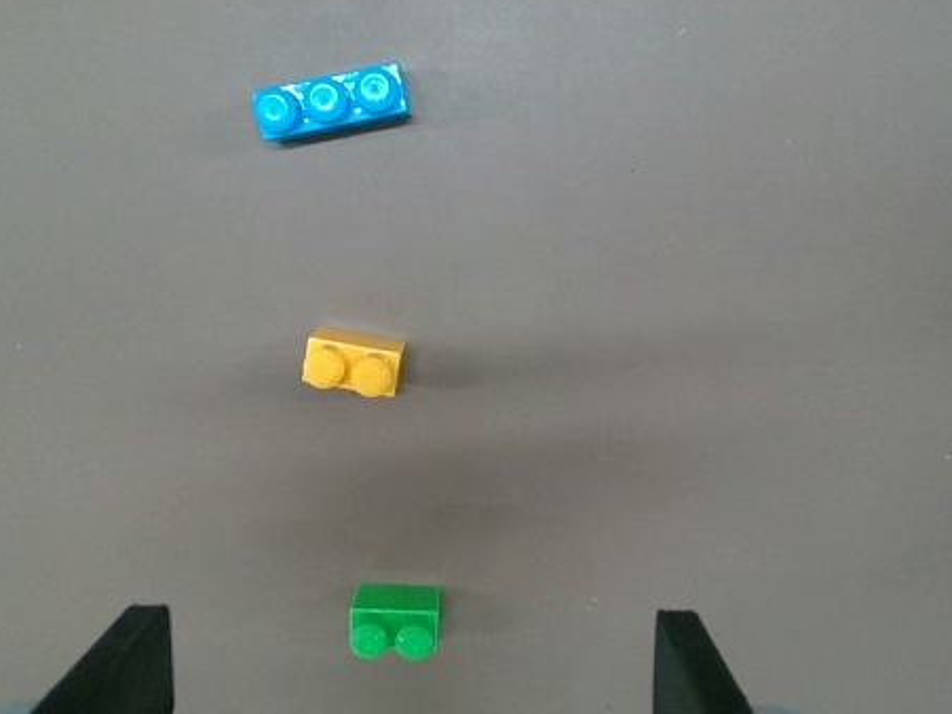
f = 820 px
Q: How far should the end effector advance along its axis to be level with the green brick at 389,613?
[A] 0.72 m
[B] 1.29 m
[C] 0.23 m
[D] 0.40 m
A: [D] 0.40 m
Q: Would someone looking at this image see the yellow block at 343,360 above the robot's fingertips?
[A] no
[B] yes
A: [B] yes
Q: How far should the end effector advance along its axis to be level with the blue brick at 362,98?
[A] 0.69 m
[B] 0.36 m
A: [B] 0.36 m
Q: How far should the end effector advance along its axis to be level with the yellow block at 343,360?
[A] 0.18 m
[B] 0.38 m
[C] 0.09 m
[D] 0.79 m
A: [B] 0.38 m
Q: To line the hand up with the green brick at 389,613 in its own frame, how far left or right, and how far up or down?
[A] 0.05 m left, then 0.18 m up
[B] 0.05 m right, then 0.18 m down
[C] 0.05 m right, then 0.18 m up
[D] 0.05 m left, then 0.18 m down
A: [D] 0.05 m left, then 0.18 m down
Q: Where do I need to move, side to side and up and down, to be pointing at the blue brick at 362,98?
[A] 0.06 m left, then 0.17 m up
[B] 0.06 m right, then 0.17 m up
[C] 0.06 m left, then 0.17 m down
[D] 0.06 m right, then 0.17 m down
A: [A] 0.06 m left, then 0.17 m up
